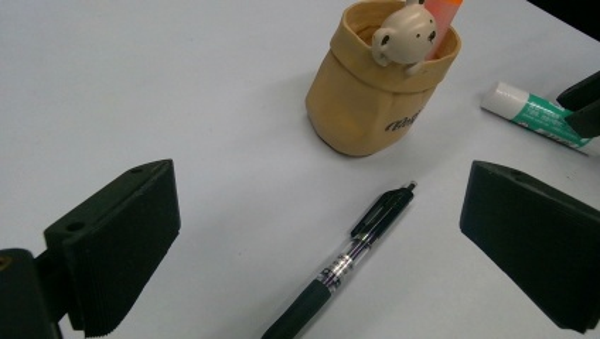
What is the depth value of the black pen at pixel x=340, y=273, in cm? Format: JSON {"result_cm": 15.7}
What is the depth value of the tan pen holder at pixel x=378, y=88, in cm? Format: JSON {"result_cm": 17.0}
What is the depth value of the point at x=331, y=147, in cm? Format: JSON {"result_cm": 22.0}
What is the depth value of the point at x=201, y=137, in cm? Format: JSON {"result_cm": 20.6}
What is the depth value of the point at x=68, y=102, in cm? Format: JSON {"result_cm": 20.6}
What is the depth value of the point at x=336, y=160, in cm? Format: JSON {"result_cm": 21.3}
